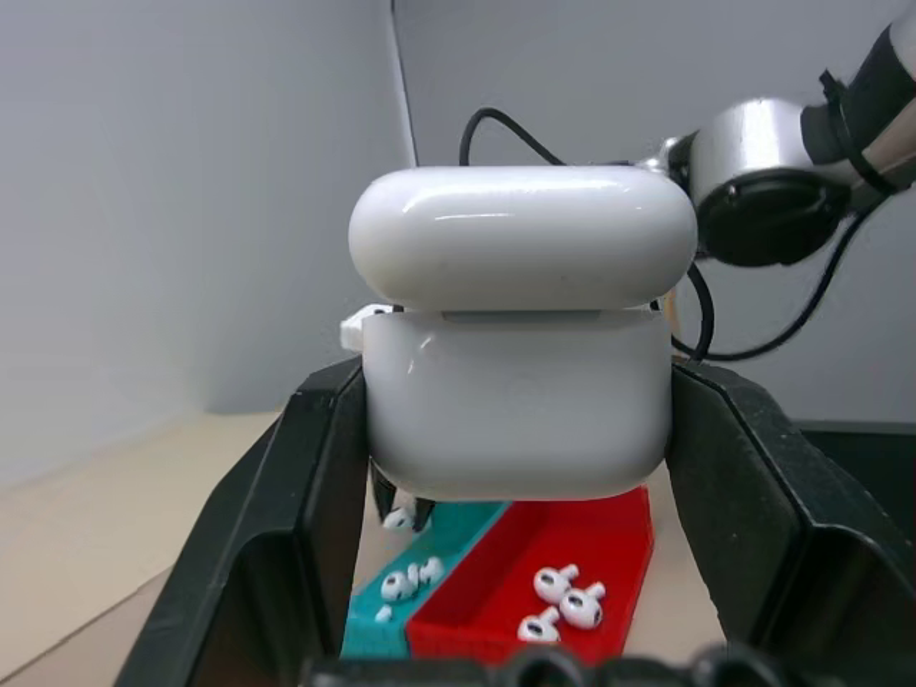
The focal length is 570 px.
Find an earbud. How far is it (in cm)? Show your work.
Location: (580, 607)
Opposite edges: (560, 606), (600, 606)
Apparent size = 600 - 560 = 40 px
Physical size ≈ 1.7 cm
Distance from the camera = focal length * physical size / apparent size = 570 * 1.7 / 40 = 24.2 cm
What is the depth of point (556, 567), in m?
0.30
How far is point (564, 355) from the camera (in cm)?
8.7
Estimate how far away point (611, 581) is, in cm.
27.9
